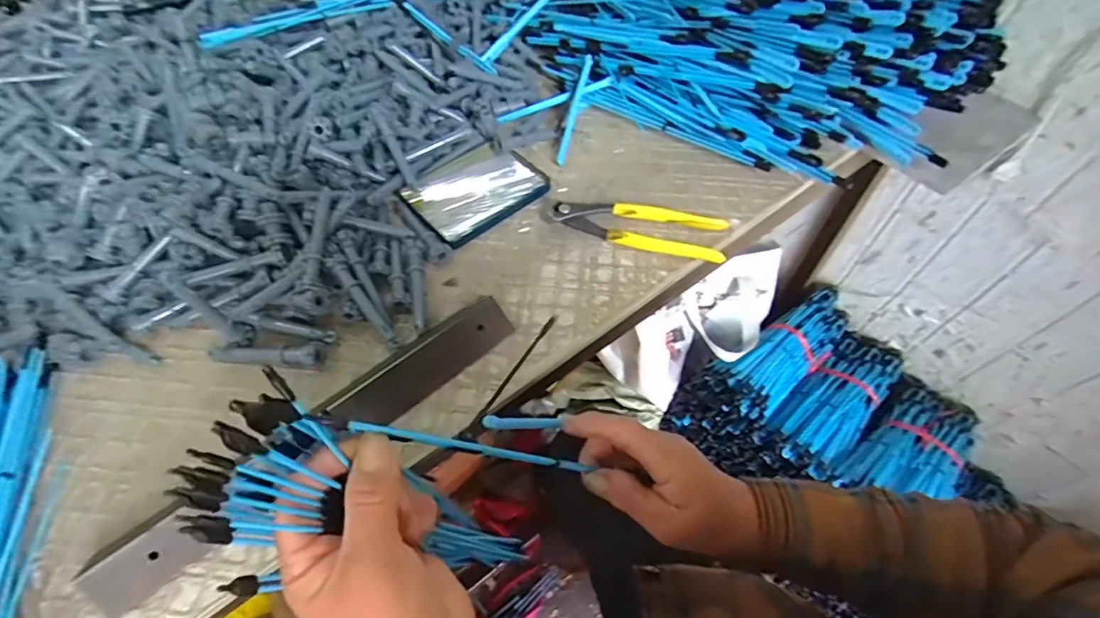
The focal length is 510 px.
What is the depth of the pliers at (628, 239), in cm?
49.0
